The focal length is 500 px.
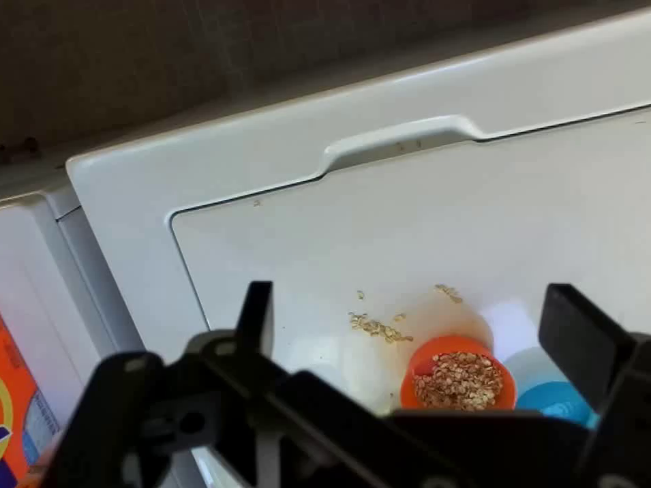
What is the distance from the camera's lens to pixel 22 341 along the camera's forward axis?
62.4cm

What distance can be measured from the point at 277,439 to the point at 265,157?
425 mm

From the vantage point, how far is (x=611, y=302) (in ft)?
1.73

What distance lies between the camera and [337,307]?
1.813ft

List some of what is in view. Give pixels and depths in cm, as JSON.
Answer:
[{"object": "blue bowl", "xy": [554, 398], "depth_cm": 53.7}]

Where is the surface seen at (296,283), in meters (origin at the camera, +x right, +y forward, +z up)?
(-0.032, 0.547, -0.044)

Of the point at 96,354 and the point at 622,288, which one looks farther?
the point at 96,354

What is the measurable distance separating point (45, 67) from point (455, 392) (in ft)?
4.22

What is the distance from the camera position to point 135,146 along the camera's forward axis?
20.03 inches

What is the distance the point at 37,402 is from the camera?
64.5 cm

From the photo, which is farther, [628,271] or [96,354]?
[96,354]

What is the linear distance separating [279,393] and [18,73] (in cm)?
151.4

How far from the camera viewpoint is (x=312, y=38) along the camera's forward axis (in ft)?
3.91

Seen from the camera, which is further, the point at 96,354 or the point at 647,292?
the point at 96,354

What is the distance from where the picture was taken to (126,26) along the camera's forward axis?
47.93 inches

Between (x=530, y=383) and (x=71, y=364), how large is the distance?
55.7 centimetres

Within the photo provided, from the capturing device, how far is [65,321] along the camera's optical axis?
605 millimetres

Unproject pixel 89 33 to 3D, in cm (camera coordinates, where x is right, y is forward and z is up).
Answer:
(-58.7, 123.2, 52.6)
